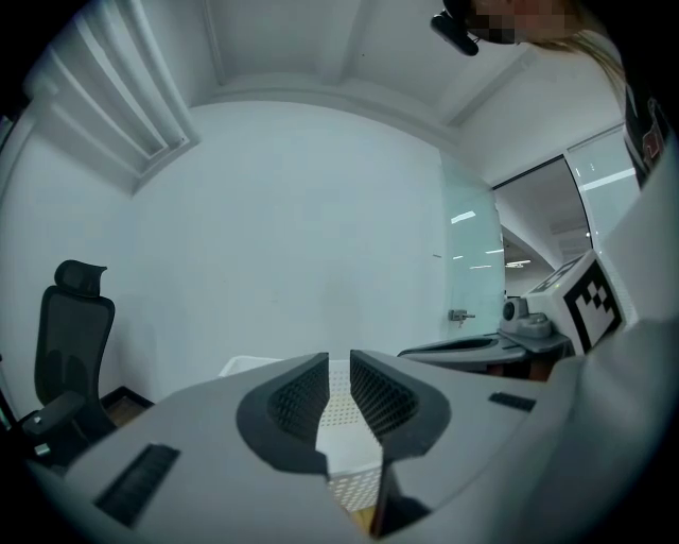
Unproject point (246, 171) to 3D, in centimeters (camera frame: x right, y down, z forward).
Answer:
(-57.4, -63.0, 80.8)

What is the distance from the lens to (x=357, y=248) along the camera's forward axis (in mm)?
928

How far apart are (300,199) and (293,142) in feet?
1.512

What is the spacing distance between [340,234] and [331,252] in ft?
0.395

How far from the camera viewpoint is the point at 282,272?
0.826 metres

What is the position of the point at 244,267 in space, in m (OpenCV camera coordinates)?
(-0.508, -0.032, 0.781)

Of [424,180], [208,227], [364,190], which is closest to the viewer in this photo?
[208,227]

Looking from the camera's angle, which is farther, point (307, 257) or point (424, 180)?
point (424, 180)

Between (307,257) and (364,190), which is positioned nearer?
(307,257)

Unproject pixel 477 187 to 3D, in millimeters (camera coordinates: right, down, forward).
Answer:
(1484, -920, 1266)

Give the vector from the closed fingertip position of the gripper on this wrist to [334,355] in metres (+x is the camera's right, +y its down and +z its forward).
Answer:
(-0.035, 0.414, 0.738)

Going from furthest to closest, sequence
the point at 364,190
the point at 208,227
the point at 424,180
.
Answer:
1. the point at 424,180
2. the point at 364,190
3. the point at 208,227

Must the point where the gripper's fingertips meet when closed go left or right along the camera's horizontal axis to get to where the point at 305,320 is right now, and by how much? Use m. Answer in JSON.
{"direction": "left", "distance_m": 0.194}

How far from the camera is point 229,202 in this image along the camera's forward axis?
77.7 cm

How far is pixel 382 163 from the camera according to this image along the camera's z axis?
1.023 m

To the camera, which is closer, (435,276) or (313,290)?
(313,290)

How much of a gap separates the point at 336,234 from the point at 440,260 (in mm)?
797

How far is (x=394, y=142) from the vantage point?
3.522ft

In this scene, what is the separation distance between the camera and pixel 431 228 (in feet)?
3.514

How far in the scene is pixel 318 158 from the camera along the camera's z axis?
0.917 meters

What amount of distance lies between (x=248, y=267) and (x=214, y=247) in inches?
9.32

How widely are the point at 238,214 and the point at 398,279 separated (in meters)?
1.038

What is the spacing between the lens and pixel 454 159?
1228 mm

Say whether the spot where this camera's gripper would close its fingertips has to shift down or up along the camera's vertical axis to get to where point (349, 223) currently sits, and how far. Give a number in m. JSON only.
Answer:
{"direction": "up", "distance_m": 0.351}

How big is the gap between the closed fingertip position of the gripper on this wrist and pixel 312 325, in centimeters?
77.9

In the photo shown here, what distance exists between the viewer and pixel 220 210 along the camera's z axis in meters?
0.761

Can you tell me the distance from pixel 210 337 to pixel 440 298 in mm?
1499
